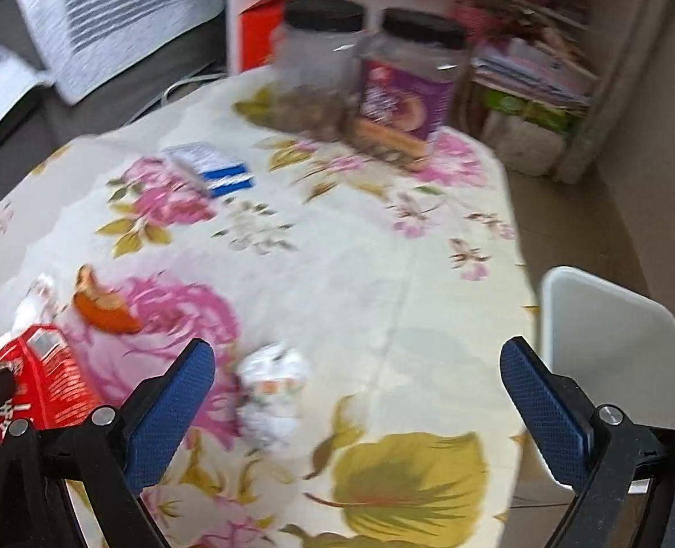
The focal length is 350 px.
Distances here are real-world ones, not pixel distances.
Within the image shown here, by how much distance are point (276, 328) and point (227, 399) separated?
0.209 ft

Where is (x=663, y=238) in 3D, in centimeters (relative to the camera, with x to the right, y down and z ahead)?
(68.9, -5.7, 50.2)

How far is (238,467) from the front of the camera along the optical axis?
0.625ft

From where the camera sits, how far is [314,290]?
27.5cm

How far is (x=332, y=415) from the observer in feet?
0.715

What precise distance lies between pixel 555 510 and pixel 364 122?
24.32 inches

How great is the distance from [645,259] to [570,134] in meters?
0.391

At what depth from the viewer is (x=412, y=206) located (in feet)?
1.105

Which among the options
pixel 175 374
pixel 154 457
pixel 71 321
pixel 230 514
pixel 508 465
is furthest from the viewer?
pixel 71 321

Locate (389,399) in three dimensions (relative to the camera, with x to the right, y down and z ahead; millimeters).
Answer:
(34, 86, 227)

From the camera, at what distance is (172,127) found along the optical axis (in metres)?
0.407

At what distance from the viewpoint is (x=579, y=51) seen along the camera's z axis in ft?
1.960

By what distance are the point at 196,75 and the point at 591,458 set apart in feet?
4.184

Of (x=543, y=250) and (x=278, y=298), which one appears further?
(x=543, y=250)

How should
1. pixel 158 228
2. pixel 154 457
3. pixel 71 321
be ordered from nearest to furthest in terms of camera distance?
pixel 154 457 → pixel 71 321 → pixel 158 228

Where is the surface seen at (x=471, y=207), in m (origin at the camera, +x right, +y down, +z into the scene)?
(0.142, -0.070, 0.350)

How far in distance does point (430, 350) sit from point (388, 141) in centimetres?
22.5

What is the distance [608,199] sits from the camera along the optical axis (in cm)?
71.8

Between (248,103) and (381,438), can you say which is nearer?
(381,438)

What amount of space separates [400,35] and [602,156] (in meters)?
0.870

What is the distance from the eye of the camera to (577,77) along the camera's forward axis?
0.617 metres

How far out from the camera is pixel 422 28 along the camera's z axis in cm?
25.8

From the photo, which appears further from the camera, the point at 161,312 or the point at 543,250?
the point at 543,250
